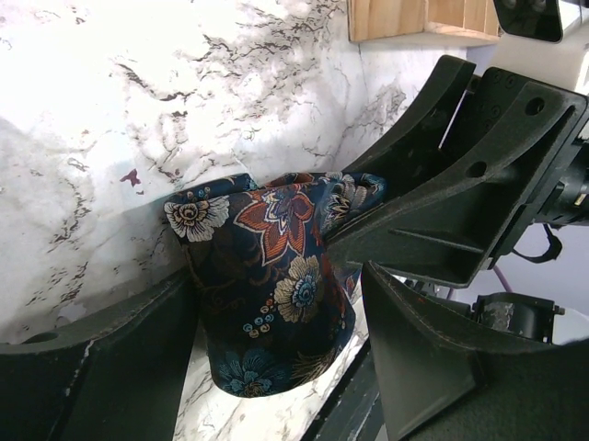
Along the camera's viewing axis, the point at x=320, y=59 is 8 in out.
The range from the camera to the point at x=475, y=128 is 8 in.
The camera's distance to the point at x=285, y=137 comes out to 8 in.
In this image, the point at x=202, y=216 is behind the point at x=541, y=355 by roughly 3 in.
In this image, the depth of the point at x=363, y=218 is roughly 7 in.
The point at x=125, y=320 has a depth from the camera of 3 in.
